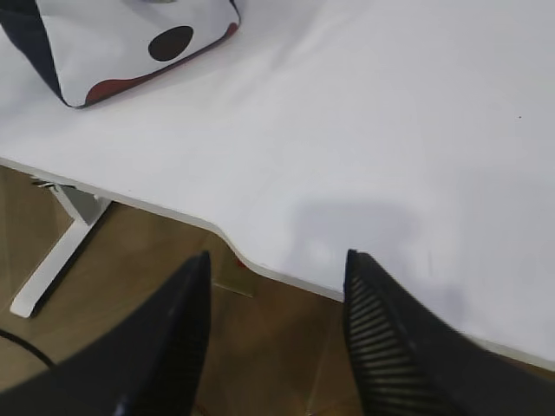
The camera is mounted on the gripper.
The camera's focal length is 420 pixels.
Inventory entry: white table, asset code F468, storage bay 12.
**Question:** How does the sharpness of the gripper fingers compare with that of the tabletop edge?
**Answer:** The dark gripper fingers appear blurred, whereas the tabletop edge is comparatively sharp.

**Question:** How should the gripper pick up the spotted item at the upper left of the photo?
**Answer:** It should close gently on an edge or fold of the item and lift slowly, as the item appears pliable.

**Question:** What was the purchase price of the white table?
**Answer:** The photo cannot show that.

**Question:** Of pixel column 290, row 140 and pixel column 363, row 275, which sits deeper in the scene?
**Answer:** pixel column 290, row 140

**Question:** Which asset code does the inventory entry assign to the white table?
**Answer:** Asset code F468.

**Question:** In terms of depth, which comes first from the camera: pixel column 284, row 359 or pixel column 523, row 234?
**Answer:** pixel column 523, row 234

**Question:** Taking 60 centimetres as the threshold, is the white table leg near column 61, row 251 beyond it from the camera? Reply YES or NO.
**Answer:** YES

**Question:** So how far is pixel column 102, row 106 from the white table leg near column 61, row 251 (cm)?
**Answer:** around 89.5 centimetres

